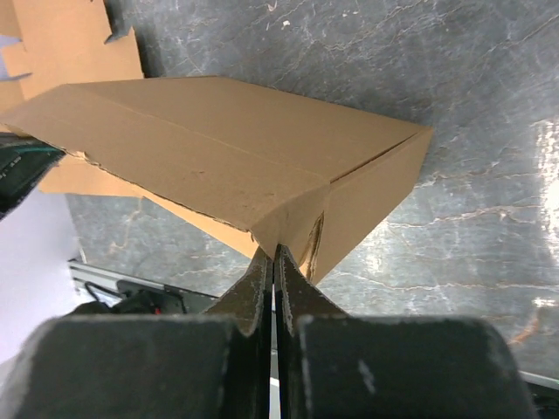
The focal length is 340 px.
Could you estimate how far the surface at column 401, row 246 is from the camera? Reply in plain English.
Roughly 35.1 centimetres.
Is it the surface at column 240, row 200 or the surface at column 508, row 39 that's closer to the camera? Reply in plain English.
The surface at column 240, row 200 is closest.
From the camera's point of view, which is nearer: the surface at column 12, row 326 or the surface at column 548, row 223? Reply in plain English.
Closer: the surface at column 548, row 223
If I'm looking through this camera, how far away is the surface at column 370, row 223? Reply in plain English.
Somewhere near 24.4 centimetres.
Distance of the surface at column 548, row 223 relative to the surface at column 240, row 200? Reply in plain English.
That's roughly 27.1 centimetres.
